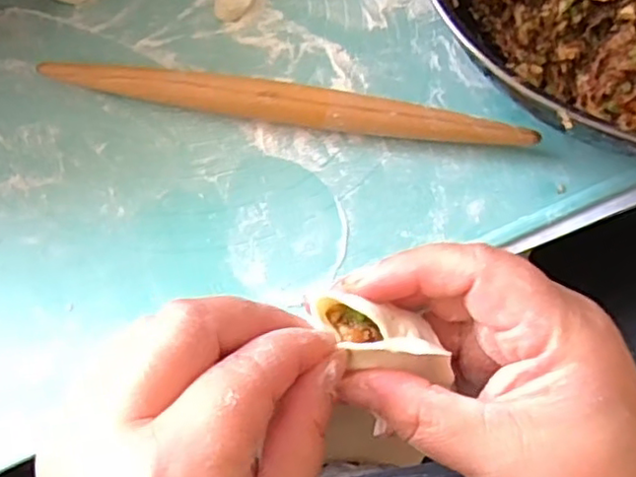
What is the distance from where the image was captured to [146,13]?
0.468 metres

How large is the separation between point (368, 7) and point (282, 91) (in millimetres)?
110

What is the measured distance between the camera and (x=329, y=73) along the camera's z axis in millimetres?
452

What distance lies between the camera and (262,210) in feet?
1.361

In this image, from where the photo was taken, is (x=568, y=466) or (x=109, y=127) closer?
(x=568, y=466)

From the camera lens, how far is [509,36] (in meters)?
0.444

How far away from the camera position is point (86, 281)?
0.393 meters

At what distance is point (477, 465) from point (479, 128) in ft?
0.888

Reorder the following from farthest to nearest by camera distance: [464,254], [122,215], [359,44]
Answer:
1. [359,44]
2. [122,215]
3. [464,254]

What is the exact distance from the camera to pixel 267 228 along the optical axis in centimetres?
41.1

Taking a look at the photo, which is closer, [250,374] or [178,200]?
[250,374]

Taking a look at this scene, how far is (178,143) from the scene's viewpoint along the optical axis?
428mm

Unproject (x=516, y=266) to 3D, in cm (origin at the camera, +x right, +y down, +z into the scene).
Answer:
(5.8, 0.8, 19.1)

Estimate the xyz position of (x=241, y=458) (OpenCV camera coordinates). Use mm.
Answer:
(-19, 55, 159)

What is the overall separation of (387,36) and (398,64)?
2.4 cm

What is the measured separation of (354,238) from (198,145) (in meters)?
0.121

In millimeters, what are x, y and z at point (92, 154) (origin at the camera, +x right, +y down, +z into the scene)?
(-151, -56, 426)

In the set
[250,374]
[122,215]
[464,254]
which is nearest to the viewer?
[250,374]

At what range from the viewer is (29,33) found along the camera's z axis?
458 millimetres

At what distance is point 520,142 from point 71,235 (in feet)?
0.959

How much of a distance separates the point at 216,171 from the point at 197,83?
2.28 inches

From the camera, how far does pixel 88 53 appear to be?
45.1 centimetres

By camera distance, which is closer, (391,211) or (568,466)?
(568,466)
